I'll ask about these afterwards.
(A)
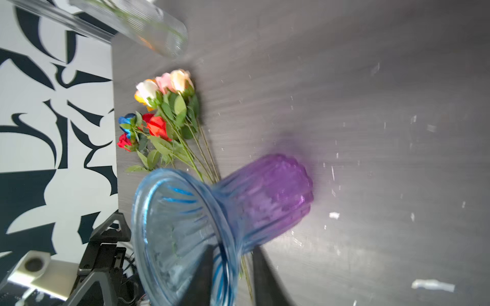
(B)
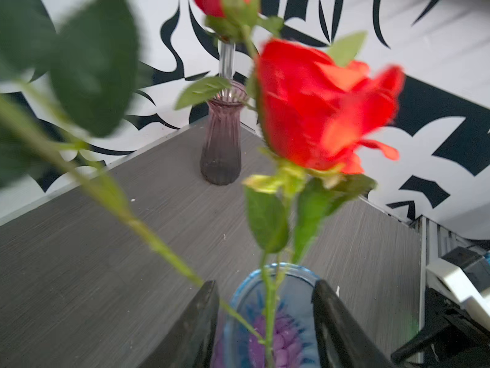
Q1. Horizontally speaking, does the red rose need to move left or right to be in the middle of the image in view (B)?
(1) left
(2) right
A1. (1)

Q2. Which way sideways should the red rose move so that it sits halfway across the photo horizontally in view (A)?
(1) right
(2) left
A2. (1)

